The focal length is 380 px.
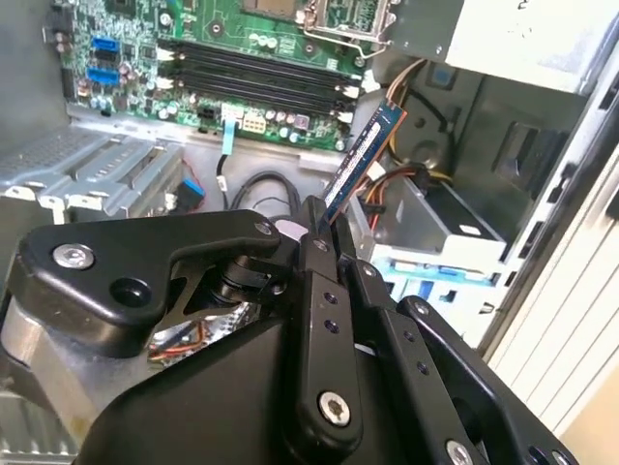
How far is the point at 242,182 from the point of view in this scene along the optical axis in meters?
0.378

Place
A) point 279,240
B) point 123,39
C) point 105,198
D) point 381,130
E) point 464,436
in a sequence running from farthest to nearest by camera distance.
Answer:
point 123,39, point 105,198, point 381,130, point 279,240, point 464,436

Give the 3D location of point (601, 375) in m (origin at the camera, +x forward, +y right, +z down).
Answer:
(0.568, 0.438, 0.215)

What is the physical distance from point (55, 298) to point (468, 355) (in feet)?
0.315

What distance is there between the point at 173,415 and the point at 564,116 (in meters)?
0.260

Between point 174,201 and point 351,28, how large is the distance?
0.636 ft

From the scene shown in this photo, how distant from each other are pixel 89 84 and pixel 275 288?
29.8 cm

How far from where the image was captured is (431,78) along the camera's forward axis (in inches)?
13.26

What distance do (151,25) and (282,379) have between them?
1.041ft

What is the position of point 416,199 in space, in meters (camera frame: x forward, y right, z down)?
(0.295, 0.083, -0.025)

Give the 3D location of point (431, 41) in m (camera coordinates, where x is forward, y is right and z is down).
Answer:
(0.212, 0.069, -0.106)

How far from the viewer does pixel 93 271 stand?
0.066m

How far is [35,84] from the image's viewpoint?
0.917 feet

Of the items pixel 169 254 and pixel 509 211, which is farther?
pixel 509 211

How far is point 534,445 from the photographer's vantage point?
0.077 metres

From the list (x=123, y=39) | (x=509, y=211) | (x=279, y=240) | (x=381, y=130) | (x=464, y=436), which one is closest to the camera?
(x=464, y=436)

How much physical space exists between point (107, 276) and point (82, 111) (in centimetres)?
33.2

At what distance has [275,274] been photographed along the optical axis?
0.111 m

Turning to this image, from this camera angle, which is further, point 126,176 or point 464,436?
point 126,176

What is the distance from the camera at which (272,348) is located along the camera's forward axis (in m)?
0.079

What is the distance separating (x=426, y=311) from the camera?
0.377ft

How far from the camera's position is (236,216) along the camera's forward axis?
109 millimetres

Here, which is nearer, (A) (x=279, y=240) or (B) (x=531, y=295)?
(A) (x=279, y=240)
